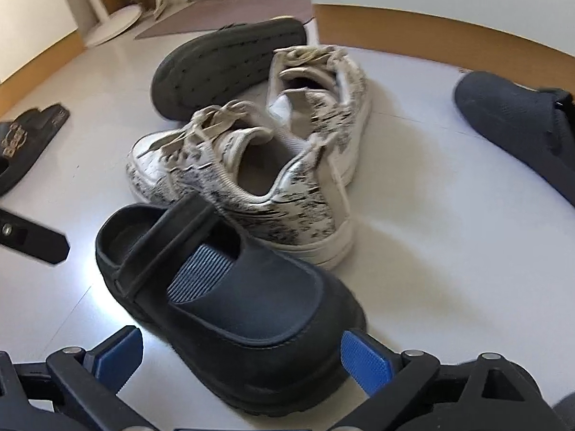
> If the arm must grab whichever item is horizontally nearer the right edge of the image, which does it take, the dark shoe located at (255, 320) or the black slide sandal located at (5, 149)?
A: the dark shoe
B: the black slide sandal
A
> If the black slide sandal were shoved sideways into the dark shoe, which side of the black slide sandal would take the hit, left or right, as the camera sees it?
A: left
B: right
B
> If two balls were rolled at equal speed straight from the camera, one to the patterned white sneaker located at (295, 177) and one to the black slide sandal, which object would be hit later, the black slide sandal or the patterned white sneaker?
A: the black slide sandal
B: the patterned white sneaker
A
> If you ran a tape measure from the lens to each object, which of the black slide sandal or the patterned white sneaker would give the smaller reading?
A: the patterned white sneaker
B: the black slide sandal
A
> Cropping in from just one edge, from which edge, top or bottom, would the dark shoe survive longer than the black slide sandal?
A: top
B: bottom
A
